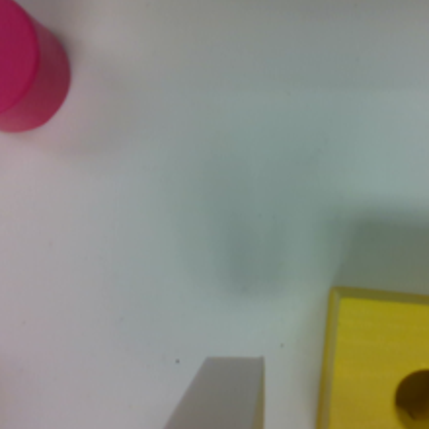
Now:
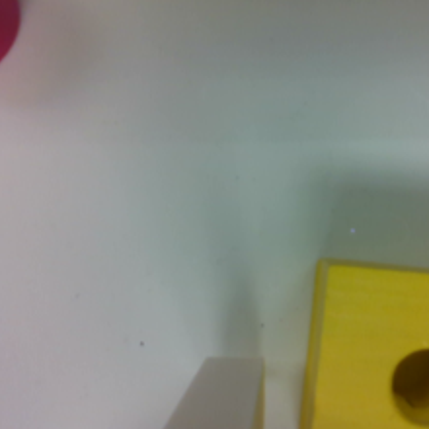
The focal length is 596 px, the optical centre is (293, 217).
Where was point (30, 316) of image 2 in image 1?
[79, 337]
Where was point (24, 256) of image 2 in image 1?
[74, 284]
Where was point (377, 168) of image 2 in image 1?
[382, 207]
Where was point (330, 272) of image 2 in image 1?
[341, 303]
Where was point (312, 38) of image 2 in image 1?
[326, 92]
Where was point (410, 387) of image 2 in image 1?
[412, 400]
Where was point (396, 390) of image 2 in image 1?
[399, 405]
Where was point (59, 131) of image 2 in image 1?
[105, 175]
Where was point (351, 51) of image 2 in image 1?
[360, 104]
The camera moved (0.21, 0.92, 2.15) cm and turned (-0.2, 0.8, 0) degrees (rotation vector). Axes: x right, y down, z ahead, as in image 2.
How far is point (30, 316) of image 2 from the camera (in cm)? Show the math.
Match in image 1: (79, 337)
Lens distortion: small
Corrected for the turn = (79, 337) rotated by (0.2, -0.8, 0) degrees = (70, 335)
Parallax in x = 70 − 30 = 40 px
Pixels from centre = 70 − 293 = -223 px
Depth = (focal length × move right − pixels from centre × move ahead) / parallax = (596 × 0.21 − (-223) × 2.15) / 40 = (125.16 − (-479.45)) / 40 = 604.61 / 40 = 15.1 cm
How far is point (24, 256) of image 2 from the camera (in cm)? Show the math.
Match in image 1: (74, 284)
Lens distortion: small
Corrected for the turn = (74, 284) rotated by (0.2, -0.8, 0) degrees = (65, 282)
Parallax in x = 65 − 24 = 41 px
Pixels from centre = 65 − 293 = -228 px
Depth = (focal length × move right − pixels from centre × move ahead) / parallax = (596 × 0.21 − (-228) × 2.15) / 41 = (125.16 − (-490.2)) / 41 = 615.36 / 41 = 15.0 cm
